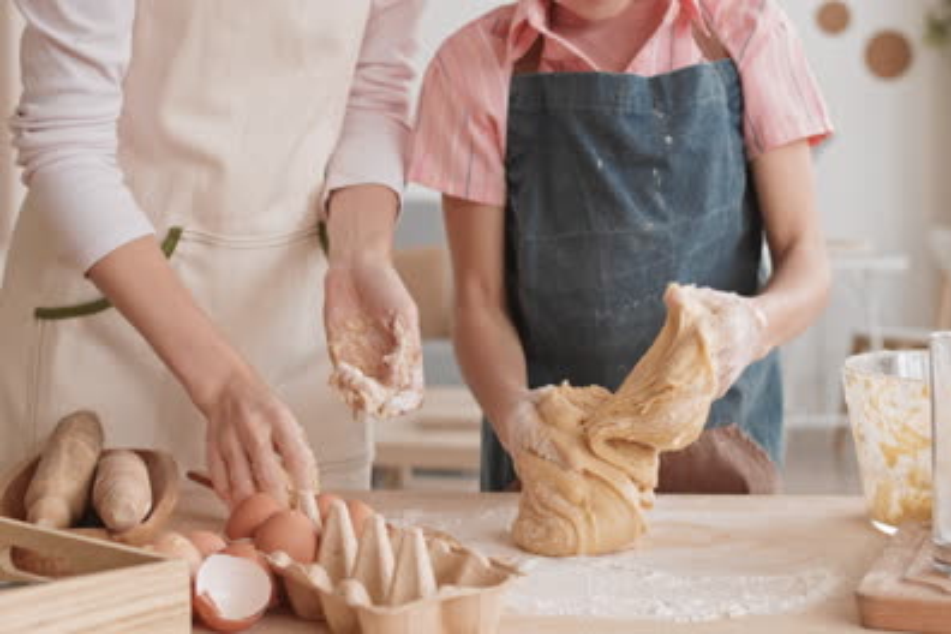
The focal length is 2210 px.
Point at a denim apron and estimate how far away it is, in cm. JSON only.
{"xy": [630, 243], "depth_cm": 238.6}
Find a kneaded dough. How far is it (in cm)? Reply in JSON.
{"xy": [618, 440], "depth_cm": 201.7}
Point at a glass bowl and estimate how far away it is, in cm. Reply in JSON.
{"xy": [908, 431], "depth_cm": 204.5}
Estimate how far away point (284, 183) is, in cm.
237.3
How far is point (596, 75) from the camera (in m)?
2.341
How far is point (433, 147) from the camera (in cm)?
237.2
